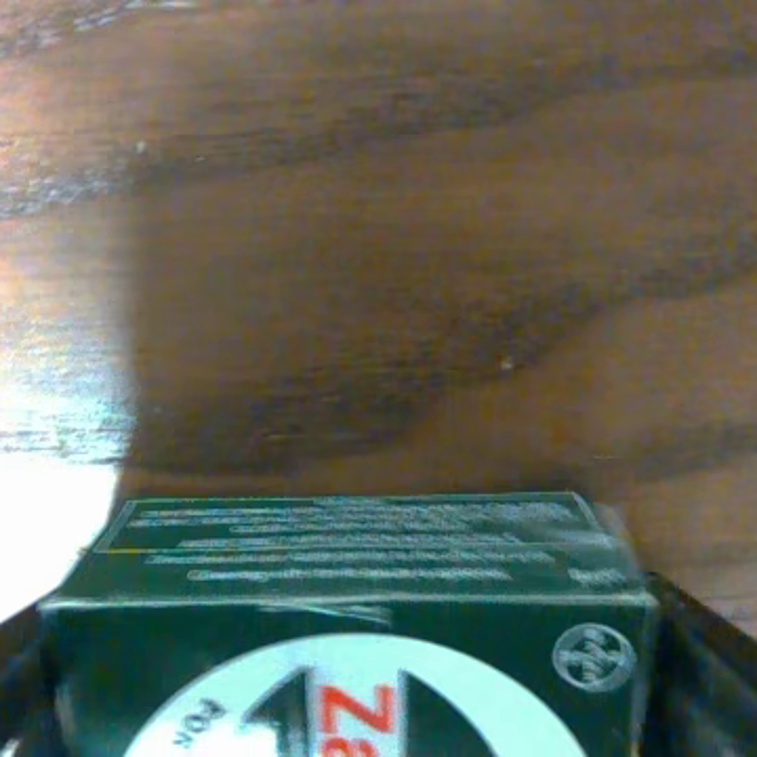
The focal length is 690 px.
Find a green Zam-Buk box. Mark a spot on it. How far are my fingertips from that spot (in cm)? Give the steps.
Where the fingertips would meet: pixel (369, 626), depth ≈ 9.5 cm
Green Zam-Buk box: pixel (326, 627), depth ≈ 6.9 cm
Forward = object depth − fingertip depth = 6.9 − 9.5 = -2.6 cm
Right of the fingertips ≈ -0.4 cm
Down from the fingertips ≈ -0.9 cm
Distance = √(forward² + right² + down²) = √((-2.6)² + (-0.4)² + (-0.9)²) = 2.8 cm
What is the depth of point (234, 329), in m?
0.087
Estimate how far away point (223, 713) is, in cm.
7.1
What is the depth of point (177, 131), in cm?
8.1
